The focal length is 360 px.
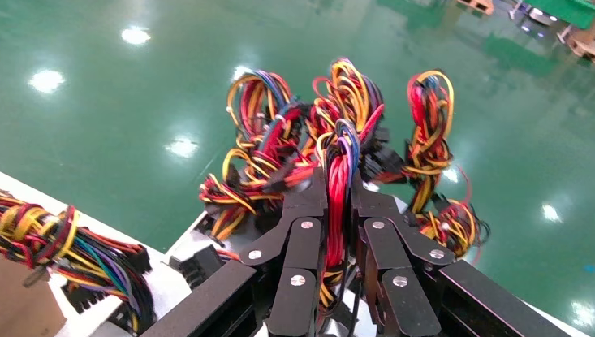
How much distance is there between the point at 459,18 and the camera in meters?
3.39

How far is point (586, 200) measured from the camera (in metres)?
2.02

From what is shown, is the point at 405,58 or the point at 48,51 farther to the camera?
the point at 405,58

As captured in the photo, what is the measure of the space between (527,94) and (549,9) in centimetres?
153.6

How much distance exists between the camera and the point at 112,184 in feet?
4.51

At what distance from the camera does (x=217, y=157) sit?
5.179ft

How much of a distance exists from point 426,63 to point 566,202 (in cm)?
131.8

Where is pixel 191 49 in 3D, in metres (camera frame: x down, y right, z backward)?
(-0.679, -0.597, -2.048)

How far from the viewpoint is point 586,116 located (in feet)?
8.95

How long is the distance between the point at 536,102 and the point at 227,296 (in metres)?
3.24

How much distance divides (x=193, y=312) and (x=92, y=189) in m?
1.46

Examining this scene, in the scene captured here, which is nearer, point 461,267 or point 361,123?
point 461,267

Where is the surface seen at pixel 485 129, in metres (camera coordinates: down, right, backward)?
(-0.253, 1.225, -2.242)

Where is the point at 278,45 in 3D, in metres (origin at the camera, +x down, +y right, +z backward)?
(-0.786, -0.116, -2.275)

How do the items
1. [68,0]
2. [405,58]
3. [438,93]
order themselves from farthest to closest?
1. [405,58]
2. [68,0]
3. [438,93]

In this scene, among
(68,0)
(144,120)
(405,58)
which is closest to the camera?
(144,120)

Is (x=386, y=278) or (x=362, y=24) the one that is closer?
(x=386, y=278)

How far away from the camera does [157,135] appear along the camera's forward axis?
5.198 ft

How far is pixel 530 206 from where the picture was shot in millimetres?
1851

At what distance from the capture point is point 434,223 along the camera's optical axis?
0.992ft

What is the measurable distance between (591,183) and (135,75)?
2750 millimetres

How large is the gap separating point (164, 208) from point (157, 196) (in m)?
0.07

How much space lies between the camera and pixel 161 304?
241 mm
